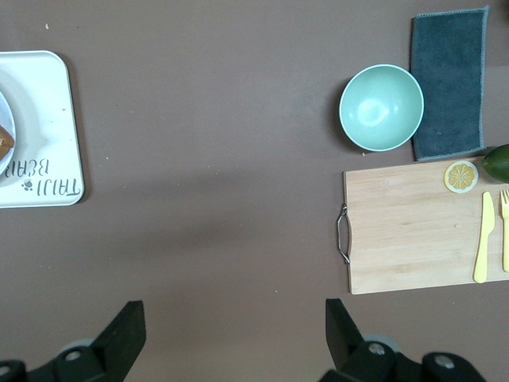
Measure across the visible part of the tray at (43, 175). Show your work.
Real span ≈ 26.9 cm
Opposite edges: (42, 51), (42, 205)
Apparent span = 205 - 51 = 154 px
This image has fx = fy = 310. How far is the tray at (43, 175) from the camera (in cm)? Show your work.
Distance = focal length * real span / apparent span = 310 * 26.9 / 154 = 54.1 cm
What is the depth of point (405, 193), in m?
0.545
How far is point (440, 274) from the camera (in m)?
0.570
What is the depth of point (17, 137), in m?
0.545
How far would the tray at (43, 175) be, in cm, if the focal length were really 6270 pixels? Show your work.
Distance = focal length * real span / apparent span = 6270 * 26.9 / 154 = 1095.2 cm
